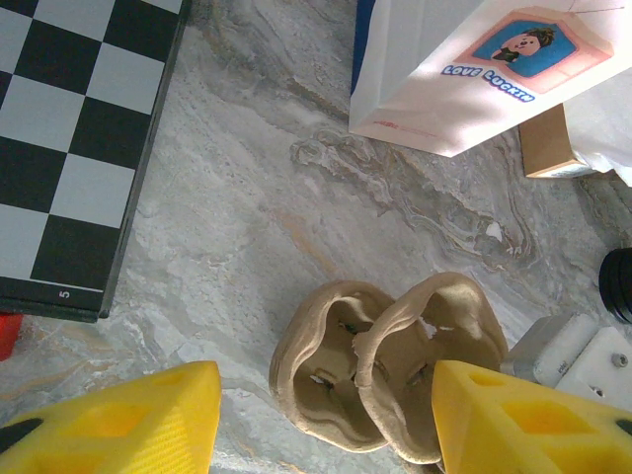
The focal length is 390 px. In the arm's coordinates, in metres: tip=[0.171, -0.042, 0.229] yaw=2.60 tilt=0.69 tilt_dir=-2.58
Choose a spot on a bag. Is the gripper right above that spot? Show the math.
Bag: pixel (450, 73)
Going straight down, the gripper lands at: (226, 326)
Error right in the picture ~ 0.128 m
Error up in the picture ~ 0.168 m
Picture right, in the arm's axes = (cos(yaw), sin(yaw)) = (cos(2.60), sin(2.60)) = (-0.857, 0.516)
Picture up, in the arm's axes = (-sin(yaw), cos(yaw)) = (-0.516, -0.857)
Move = error right * picture right + error up * picture up = 0.128 * (-0.857, 0.516) + 0.168 * (-0.516, -0.857) = (-0.196, -0.078) m
Target = tip + move = (0.171, -0.042) + (-0.196, -0.078) = (-0.025, -0.120) m
Length of the move = sqrt((-0.196)**2 + (-0.078)**2) = 0.211 m
Lined up (within 0.02 m)? 0.211 >= 0.02, so no
